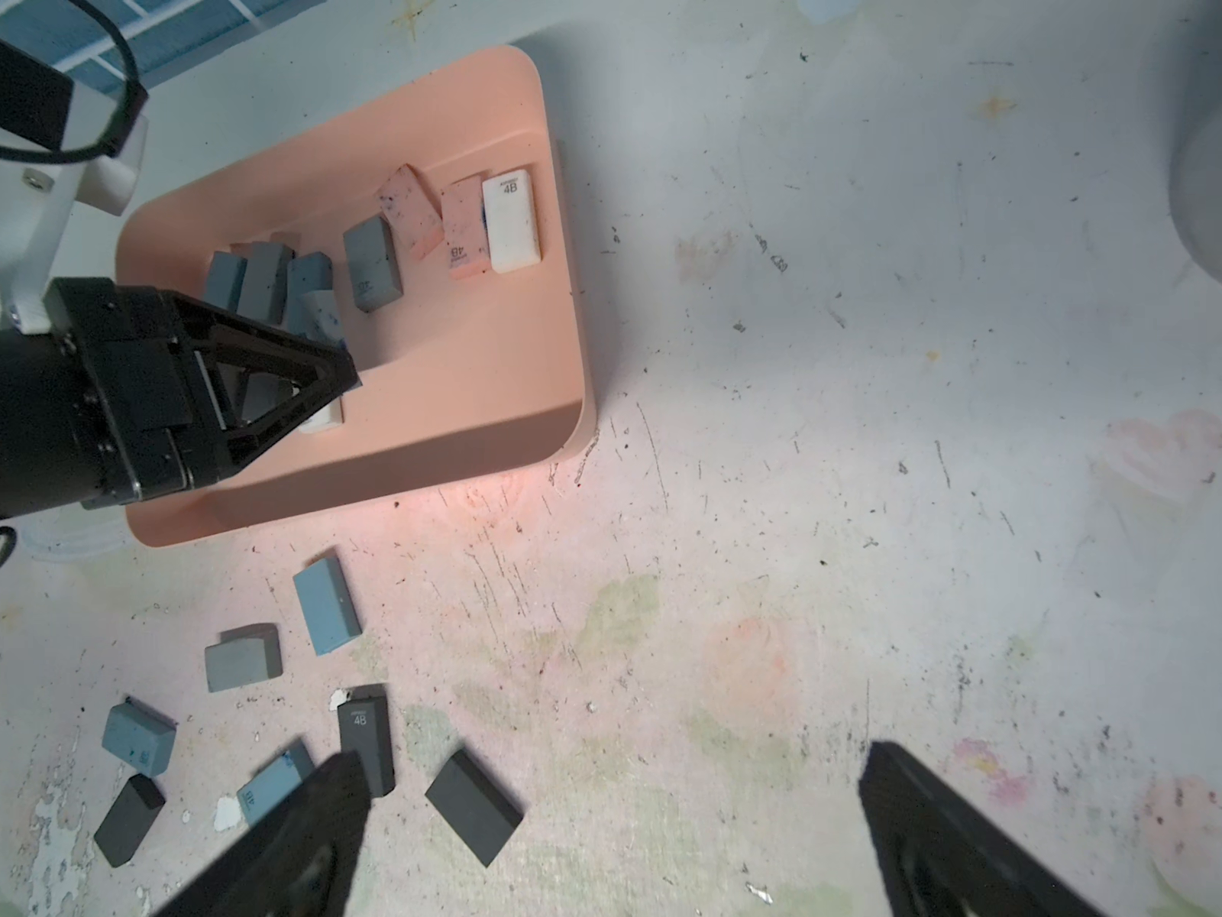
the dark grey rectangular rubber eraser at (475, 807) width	0.029 meters
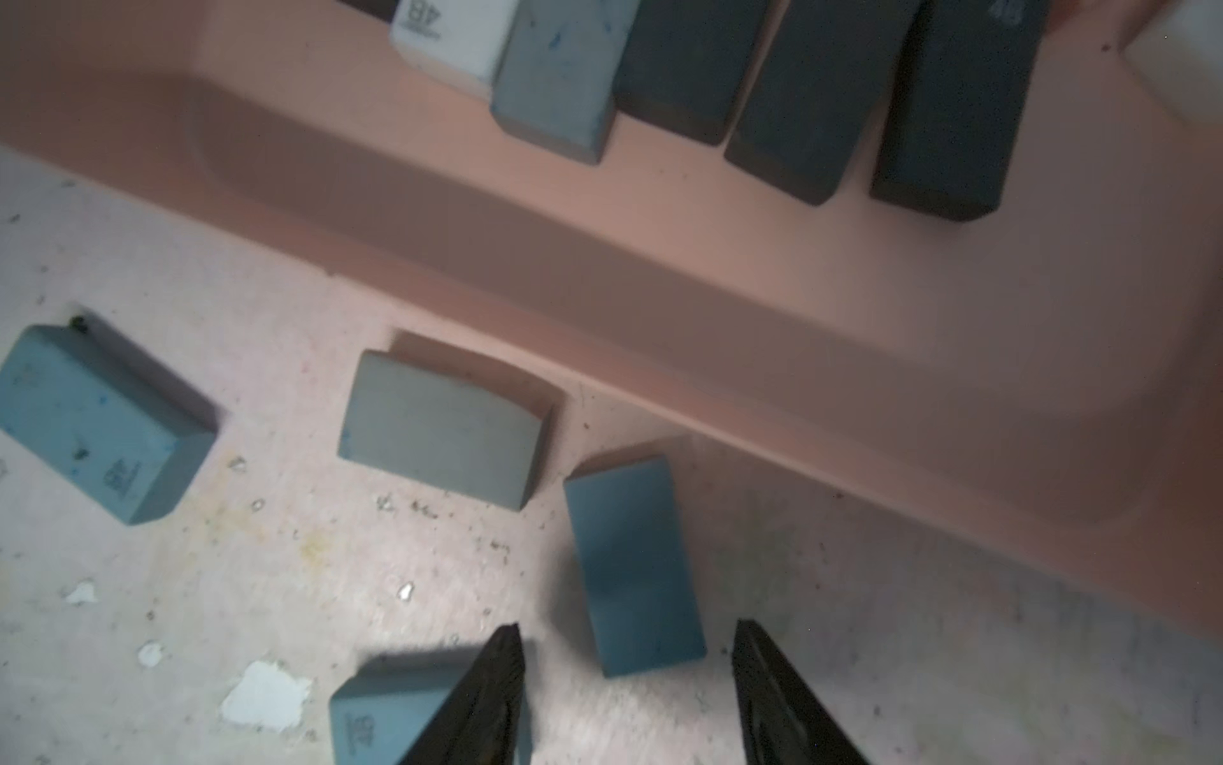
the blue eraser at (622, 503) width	0.025 meters
